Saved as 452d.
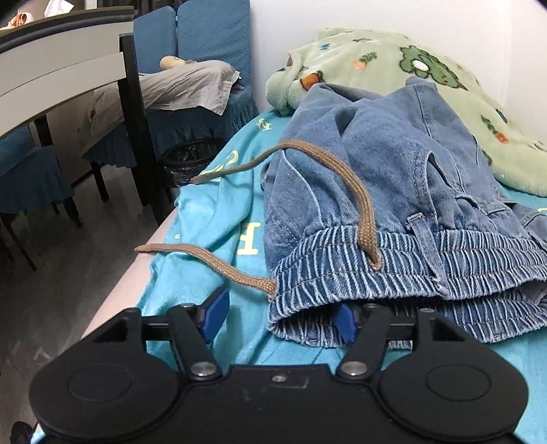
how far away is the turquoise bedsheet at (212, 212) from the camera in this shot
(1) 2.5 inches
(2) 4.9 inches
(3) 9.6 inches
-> 3
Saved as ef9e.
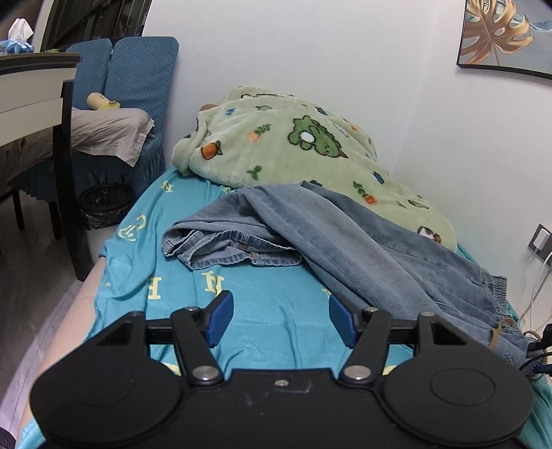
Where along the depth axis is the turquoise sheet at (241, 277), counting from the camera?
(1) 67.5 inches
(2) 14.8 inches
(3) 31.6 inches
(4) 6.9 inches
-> 2
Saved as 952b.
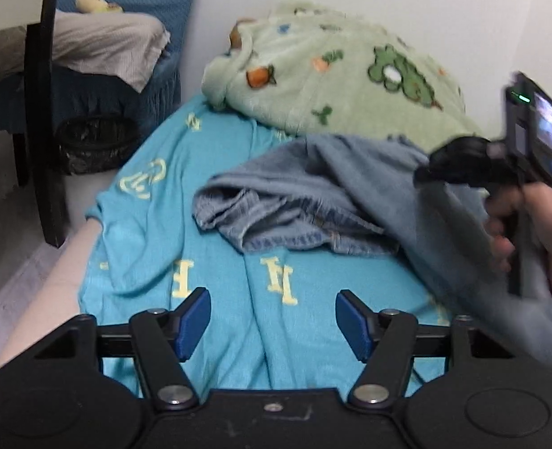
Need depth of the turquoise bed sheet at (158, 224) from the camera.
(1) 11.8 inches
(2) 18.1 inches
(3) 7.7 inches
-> 1
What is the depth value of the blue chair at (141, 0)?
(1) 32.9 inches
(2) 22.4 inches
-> 1
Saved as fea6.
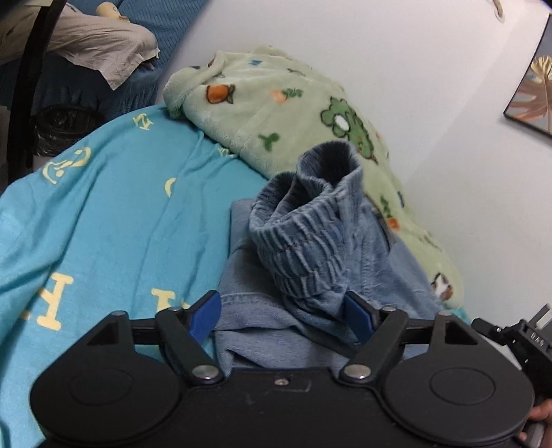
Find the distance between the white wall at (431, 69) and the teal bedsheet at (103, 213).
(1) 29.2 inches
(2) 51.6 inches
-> 2
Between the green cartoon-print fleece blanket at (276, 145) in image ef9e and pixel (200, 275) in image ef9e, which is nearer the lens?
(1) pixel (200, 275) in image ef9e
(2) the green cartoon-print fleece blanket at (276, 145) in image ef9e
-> 1
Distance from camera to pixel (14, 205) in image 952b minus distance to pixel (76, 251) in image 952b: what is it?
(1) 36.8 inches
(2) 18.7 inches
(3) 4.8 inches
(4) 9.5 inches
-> 2
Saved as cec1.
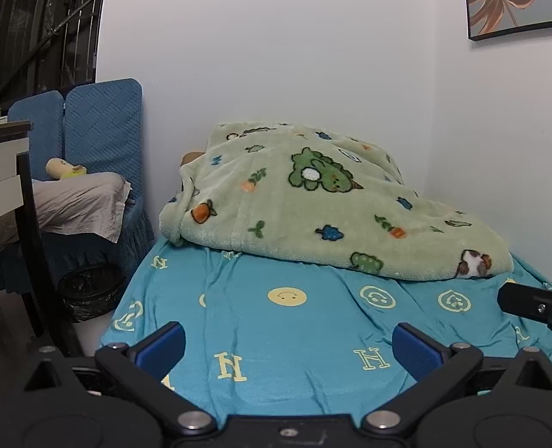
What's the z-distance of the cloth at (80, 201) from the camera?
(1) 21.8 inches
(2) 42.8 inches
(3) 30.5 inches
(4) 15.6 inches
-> 3
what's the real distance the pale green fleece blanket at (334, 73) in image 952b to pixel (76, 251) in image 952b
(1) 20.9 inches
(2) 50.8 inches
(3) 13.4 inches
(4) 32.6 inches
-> 1
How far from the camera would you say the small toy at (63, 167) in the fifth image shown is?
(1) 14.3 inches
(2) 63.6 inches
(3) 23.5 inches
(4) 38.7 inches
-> 4
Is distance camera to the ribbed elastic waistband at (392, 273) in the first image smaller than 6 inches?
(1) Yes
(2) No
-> 1
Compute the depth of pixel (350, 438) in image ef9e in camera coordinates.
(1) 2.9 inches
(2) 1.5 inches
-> 2
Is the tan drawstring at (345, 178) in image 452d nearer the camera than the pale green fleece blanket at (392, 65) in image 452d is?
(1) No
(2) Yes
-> 2
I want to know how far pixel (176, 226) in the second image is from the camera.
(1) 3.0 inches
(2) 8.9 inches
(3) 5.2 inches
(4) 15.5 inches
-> 4
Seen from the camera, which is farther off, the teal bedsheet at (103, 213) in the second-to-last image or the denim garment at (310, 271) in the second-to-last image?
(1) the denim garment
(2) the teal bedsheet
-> 2
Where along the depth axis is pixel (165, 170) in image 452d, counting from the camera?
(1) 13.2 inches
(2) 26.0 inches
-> 2
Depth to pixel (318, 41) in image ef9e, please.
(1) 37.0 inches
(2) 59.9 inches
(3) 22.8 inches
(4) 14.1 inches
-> 1
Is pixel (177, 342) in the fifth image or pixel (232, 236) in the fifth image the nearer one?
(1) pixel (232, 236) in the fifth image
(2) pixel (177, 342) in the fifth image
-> 2
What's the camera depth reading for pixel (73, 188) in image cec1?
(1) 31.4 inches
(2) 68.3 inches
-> 1
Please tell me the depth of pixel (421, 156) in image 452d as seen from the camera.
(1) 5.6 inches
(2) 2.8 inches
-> 1
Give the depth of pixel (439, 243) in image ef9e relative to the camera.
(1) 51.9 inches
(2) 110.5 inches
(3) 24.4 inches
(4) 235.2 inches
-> 3
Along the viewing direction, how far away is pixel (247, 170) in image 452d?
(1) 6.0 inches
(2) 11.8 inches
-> 2
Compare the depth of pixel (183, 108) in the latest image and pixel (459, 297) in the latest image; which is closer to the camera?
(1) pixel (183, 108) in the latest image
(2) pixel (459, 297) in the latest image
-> 2
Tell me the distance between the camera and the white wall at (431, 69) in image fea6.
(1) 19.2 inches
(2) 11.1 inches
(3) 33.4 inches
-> 3
